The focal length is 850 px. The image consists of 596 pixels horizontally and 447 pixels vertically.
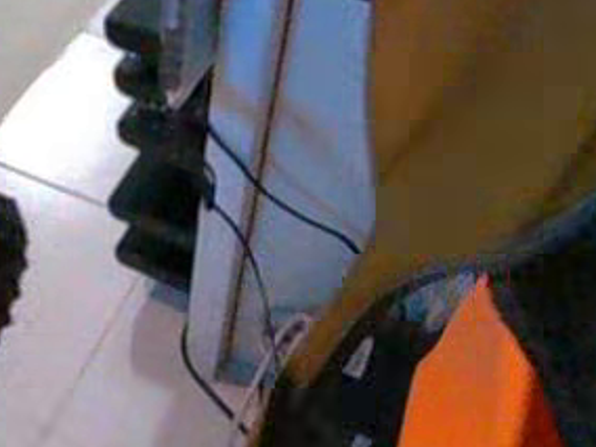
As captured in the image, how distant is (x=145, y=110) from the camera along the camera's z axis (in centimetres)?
72.7

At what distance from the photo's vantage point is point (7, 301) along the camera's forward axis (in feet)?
0.303

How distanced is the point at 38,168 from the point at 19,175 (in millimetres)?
25

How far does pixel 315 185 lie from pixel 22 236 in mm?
540

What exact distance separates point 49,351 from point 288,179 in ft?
1.343

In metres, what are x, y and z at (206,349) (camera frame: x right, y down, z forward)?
(-0.096, 0.128, 0.867)

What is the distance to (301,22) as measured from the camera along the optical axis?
20.59 inches

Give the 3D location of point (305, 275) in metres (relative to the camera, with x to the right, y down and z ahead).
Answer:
(0.005, 0.044, 0.736)

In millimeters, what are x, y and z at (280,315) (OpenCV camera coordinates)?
(-19, 86, 806)

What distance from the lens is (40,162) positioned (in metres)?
1.035

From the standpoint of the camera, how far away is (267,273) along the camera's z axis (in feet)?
2.492

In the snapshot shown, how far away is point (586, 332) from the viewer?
3.22 inches

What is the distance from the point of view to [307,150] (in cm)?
60.8

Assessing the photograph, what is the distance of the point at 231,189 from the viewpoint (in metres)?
0.653

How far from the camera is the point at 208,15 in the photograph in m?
0.509
